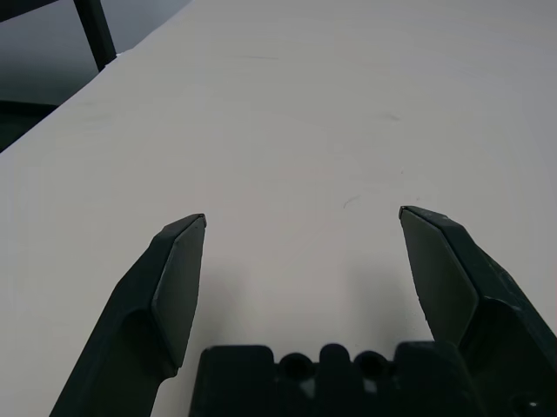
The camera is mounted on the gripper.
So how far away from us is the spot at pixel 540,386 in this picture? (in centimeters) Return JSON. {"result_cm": 6.4}
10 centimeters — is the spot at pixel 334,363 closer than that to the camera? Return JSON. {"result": true}
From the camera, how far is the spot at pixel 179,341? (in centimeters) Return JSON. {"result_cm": 9.2}
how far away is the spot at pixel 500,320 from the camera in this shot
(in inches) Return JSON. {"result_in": 2.9}
